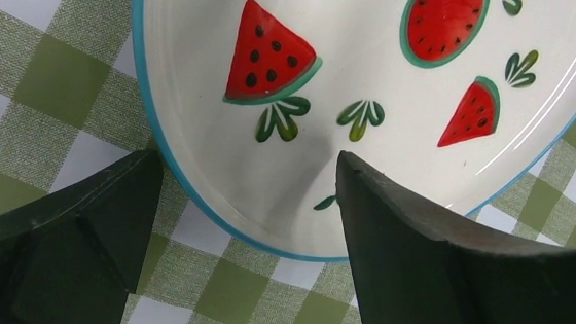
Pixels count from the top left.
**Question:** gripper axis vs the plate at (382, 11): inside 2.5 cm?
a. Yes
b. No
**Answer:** b.

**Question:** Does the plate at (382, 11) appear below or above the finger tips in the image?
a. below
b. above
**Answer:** b.

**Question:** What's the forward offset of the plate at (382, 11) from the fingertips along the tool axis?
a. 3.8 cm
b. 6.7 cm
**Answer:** a.

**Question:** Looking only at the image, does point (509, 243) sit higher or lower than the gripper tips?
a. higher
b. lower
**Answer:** b.

